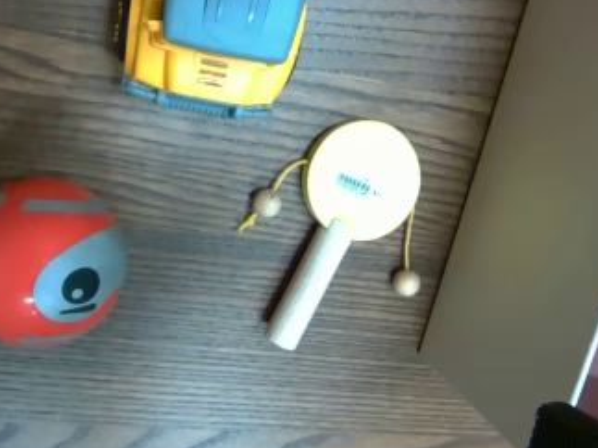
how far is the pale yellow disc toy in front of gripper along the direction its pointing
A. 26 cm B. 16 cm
B. 16 cm
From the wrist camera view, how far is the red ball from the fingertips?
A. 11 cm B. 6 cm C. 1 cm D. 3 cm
A. 11 cm
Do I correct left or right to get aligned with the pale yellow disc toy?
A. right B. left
A. right
